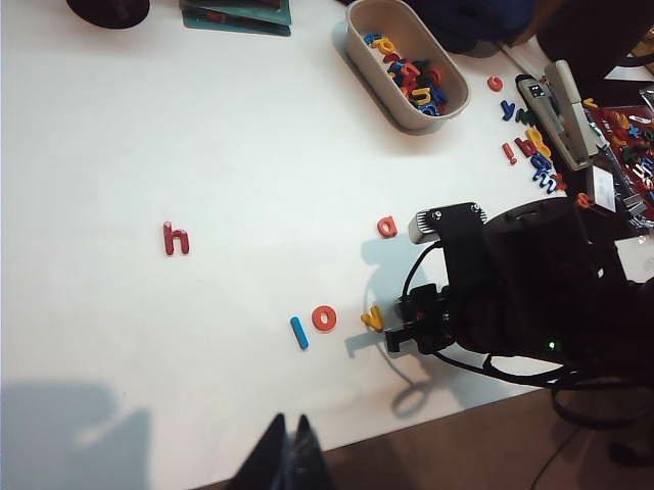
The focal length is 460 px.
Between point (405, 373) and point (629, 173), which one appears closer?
point (405, 373)

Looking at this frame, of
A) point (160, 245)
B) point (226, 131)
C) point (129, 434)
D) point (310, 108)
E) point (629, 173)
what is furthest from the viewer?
point (629, 173)

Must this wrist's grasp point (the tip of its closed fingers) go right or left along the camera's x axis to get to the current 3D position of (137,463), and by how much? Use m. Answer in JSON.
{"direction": "left", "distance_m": 0.144}

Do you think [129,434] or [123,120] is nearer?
[129,434]

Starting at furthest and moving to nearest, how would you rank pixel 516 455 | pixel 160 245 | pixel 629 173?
1. pixel 516 455
2. pixel 629 173
3. pixel 160 245

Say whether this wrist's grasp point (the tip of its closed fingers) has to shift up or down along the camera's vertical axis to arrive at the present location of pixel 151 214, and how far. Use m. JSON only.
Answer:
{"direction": "up", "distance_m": 0.068}

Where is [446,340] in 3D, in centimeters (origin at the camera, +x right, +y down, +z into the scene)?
(9.6, 8.2, 40.3)

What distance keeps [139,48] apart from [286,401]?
1.313 ft

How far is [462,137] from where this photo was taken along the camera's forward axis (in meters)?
0.633

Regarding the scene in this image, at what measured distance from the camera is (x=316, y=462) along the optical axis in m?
0.080

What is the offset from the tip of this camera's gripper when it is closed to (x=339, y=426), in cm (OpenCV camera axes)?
(1.3, 12.7, 33.2)

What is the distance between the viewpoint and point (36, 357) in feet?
1.193

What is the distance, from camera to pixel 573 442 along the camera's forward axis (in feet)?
4.290

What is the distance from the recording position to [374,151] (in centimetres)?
56.8

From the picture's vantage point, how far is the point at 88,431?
0.358 meters

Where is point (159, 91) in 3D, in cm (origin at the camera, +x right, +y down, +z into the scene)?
(-18.5, -16.4, 49.2)

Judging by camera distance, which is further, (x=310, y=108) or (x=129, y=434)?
(x=310, y=108)

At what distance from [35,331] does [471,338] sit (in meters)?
0.351

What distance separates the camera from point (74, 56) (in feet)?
1.547

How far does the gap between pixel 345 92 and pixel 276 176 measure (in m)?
0.164

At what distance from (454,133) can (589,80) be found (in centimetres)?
33.5

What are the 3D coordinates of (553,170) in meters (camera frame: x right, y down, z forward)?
(0.313, -0.108, 0.671)

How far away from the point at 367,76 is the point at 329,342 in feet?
1.134

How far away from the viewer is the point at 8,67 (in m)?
0.443

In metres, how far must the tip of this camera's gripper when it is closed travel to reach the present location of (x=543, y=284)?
0.249

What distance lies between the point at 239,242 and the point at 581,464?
1291 millimetres

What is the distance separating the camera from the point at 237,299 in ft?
1.435
